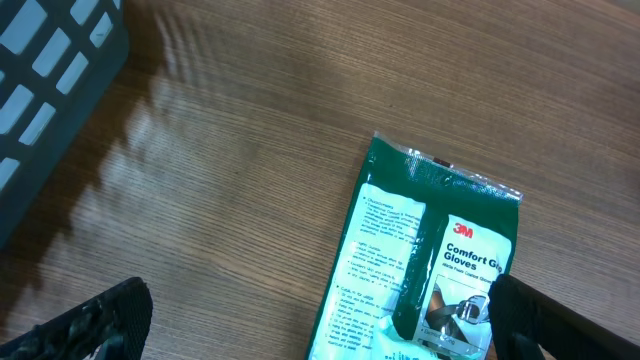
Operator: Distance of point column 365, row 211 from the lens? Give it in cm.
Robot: Approximately 24.4 cm.
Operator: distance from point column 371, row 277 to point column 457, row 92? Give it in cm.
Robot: Approximately 18.5 cm.
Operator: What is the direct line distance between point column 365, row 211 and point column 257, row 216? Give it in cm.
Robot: Approximately 8.2 cm.
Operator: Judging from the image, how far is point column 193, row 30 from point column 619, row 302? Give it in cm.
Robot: Approximately 42.7 cm.
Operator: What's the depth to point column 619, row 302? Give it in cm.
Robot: Approximately 27.0 cm.
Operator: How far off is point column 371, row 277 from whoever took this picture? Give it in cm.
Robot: Approximately 23.0 cm.
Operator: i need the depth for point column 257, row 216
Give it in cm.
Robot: Approximately 24.7 cm.
